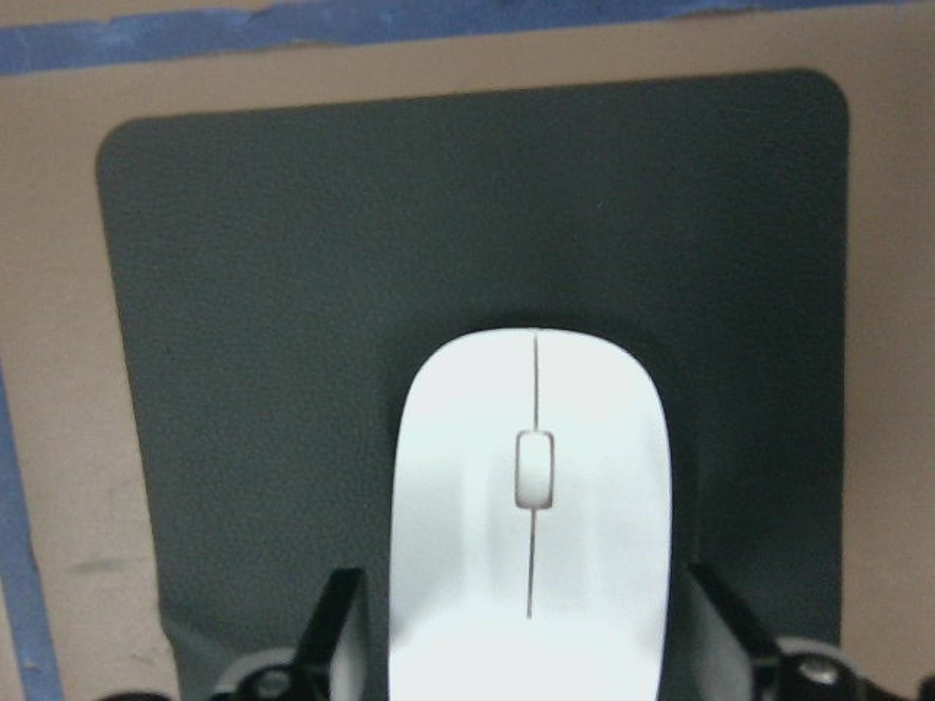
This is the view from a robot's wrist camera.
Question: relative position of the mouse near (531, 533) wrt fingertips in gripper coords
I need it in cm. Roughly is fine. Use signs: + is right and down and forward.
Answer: [0, -2, -2]

